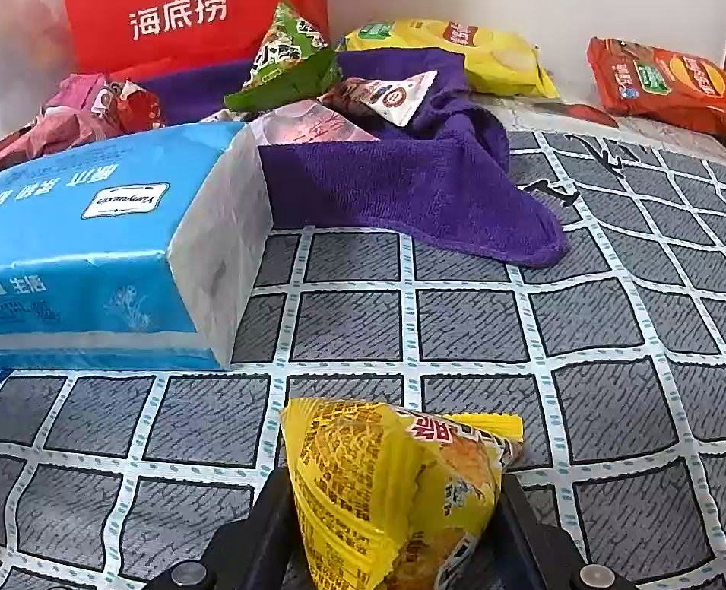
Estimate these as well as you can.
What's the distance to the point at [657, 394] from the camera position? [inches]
Looks like 5.0 inches.

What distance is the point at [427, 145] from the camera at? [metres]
About 0.185 metres from the camera.

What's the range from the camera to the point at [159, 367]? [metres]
Looks like 0.149 metres.

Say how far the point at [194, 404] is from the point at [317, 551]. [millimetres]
roughly 81 millimetres

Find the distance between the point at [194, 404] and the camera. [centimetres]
I'd say 14.1 centimetres.

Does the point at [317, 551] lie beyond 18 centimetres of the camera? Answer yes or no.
no

